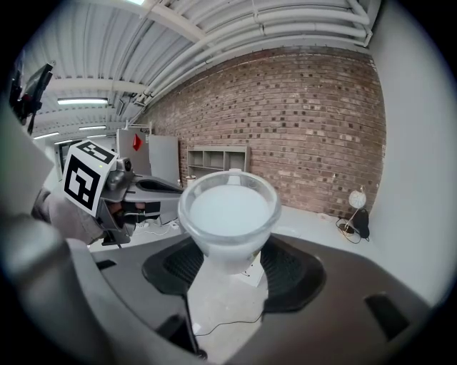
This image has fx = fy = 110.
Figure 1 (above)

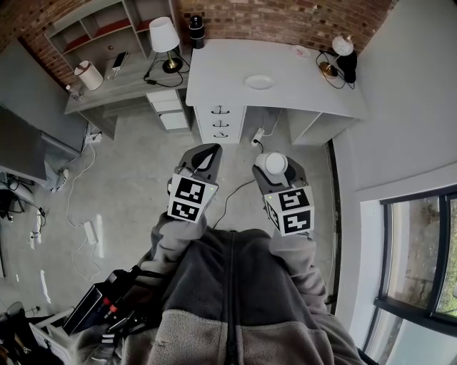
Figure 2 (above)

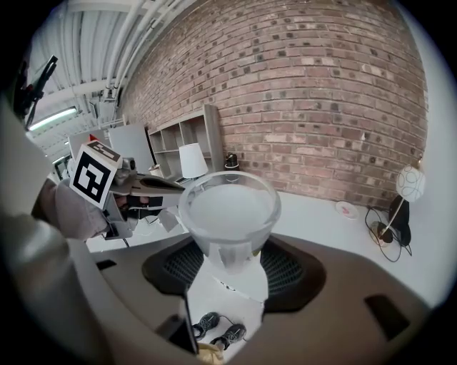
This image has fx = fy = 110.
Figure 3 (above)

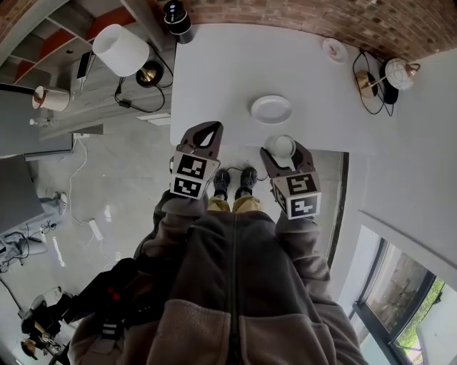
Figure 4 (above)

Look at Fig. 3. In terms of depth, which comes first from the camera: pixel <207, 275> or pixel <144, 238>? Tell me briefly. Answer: Closer: pixel <207, 275>
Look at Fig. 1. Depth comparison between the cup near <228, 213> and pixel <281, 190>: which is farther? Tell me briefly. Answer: My answer is pixel <281, 190>.
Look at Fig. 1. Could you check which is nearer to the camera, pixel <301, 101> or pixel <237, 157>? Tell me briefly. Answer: Pixel <301, 101> is in front.
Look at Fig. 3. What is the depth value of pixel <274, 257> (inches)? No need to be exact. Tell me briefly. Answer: That's 3 in.
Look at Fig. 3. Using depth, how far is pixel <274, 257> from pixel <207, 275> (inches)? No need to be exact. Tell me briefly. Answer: That's roughly 15 in.
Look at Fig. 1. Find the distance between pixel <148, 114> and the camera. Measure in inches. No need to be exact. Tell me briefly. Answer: Roughly 87 in from the viewpoint.
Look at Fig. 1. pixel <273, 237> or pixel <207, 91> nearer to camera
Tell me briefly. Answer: Pretty sure it's pixel <273, 237>.
